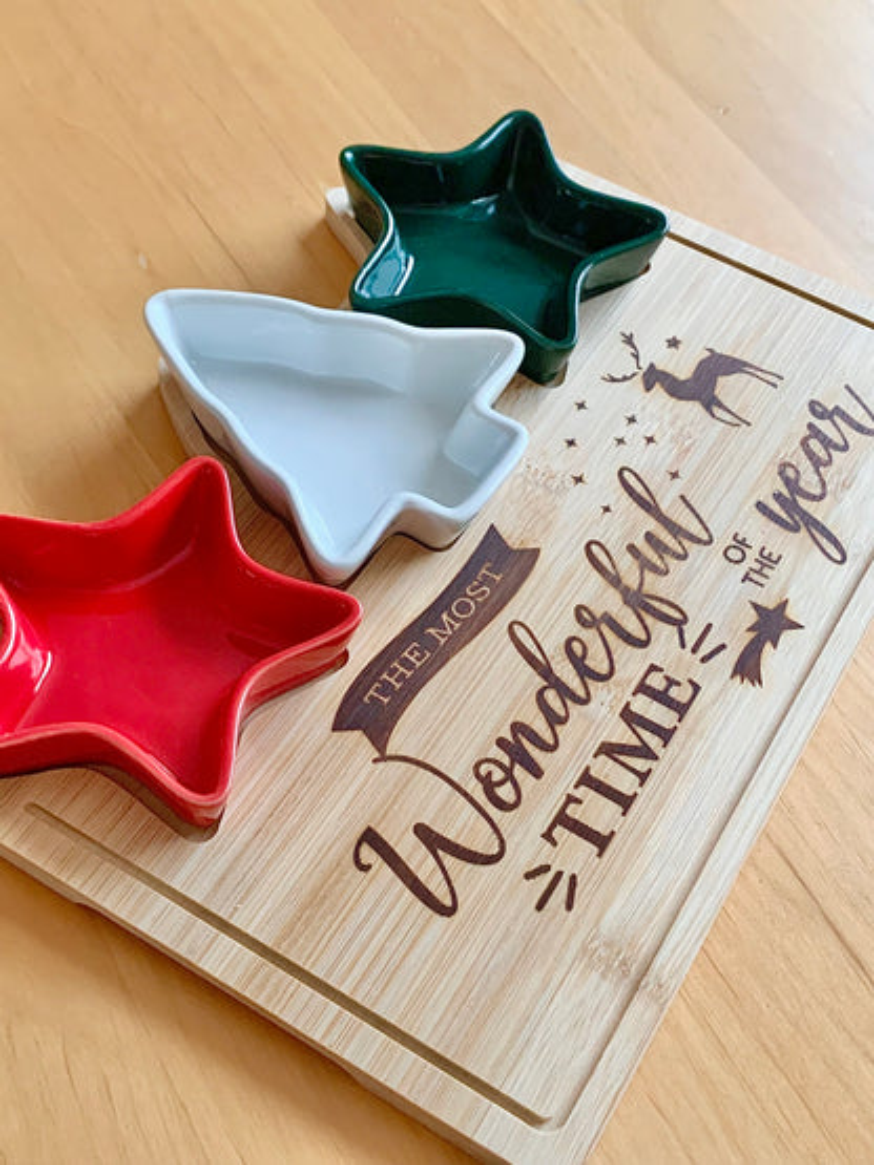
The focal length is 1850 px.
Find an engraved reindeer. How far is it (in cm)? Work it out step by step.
Position in the image: (698, 380)
Edges: (604, 376), (776, 387)
Size in the image = √((776 − 604)² + (387 − 376)²) = 172 px
Real size ≈ 5.2 cm
Distance = focal length × real size / size in the image = 1850 × 5.2 / 172 = 55.9 cm
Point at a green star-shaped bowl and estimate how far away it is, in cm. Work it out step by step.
Position in the image: (492, 238)
Edges: (354, 208), (643, 267)
Size in the image = √((643 − 354)² + (267 − 208)²) = 295 px
Real size ≈ 9.0 cm
Distance = focal length × real size / size in the image = 1850 × 9.0 / 295 = 56.4 cm
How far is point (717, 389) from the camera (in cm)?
55.6
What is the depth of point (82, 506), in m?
0.524
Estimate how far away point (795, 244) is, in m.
0.622
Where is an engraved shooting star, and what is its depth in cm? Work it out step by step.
Position in the image: (763, 639)
Edges: (740, 681), (784, 599)
Size in the image = √((784 − 740)² + (681 − 599)²) = 93 px
Real size ≈ 2.6 cm
Distance = focal length × real size / size in the image = 1850 × 2.6 / 93 = 51.7 cm
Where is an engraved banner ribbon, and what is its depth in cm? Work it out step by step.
Position in the image: (433, 639)
Edges: (347, 731), (526, 548)
Size in the image = √((526 − 347)² + (731 − 548)²) = 256 px
Real size ≈ 7.0 cm
Distance = focal length × real size / size in the image = 1850 × 7.0 / 256 = 50.6 cm
